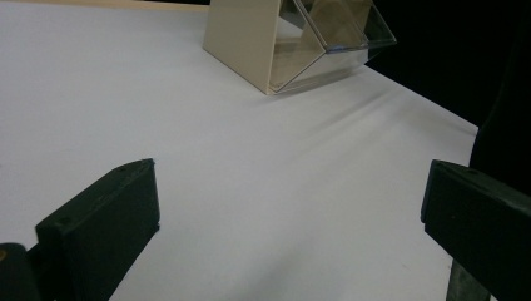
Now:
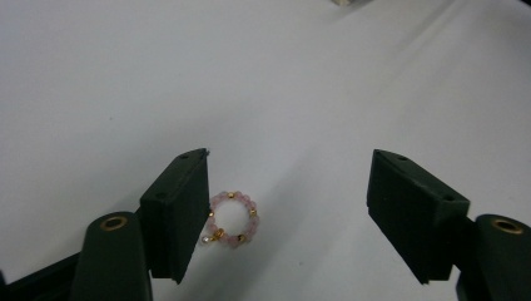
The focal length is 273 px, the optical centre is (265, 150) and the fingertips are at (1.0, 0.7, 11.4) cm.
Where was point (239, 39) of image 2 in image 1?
[161, 112]
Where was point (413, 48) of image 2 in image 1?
[330, 130]
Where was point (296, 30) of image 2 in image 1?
[218, 109]
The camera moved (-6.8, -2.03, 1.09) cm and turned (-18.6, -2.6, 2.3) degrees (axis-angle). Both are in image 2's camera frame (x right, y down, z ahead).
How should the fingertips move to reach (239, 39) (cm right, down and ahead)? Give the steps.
Match in image 1: (161, 112)
Lens distortion: small
Corrected for the turn = (161, 112) rotated by (18.6, 2.6, -2.3) degrees = (162, 20)
Shift in x = 162 - 239 = -77 px
Pixels from centre = 162 - 265 = -103 px
Depth = (focal length * move right - pixels from centre * move ahead) / shift = (273 * (-6.8) - (-103) * 1.09) / (-77) = (-1856.4 - (-112.27)) / (-77) = -1744.13 / (-77) = 22.7 cm
Right of the camera = (x - centre x) * depth / focal length = (239 - 265) * 22.7 / 273 = -2.2 cm
Down from the camera = (y - centre y) * depth / focal length = (39 - 150) * 22.7 / 273 = -9.2 cm
From the fingertips = (right, down, depth) - fingertips = (-2.2, -9.2, 22.7) - (1.0, 0.7, 11.4) = (-3.2, -9.9, 11.3) cm
Is that point where the fingertips would close? no
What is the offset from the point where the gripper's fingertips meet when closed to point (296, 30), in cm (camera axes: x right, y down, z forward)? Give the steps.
Match in image 1: (218, 109)
Lens distortion: small
Corrected for the turn = (218, 109) rotated by (18.6, 2.6, -2.3) degrees = (223, 13)
Shift in x = 223 - 296 = -73 px
Pixels from centre = 223 - 265 = -42 px
Depth = (focal length * move right - pixels from centre * move ahead) / shift = (273 * (-6.8) - (-42) * 1.09) / (-73) = (-1856.4 - (-45.78)) / (-73) = -1810.62 / (-73) = 24.8 cm
Right of the camera = (x - centre x) * depth / focal length = (296 - 265) * 24.8 / 273 = 2.8 cm
Down from the camera = (y - centre y) * depth / focal length = (30 - 150) * 24.8 / 273 = -10.9 cm
From the fingertips = (right, down, depth) - fingertips = (2.8, -10.9, 24.8) - (1.0, 0.7, 11.4) = (1.8, -11.6, 13.4) cm
Is that point where the fingertips would close? no
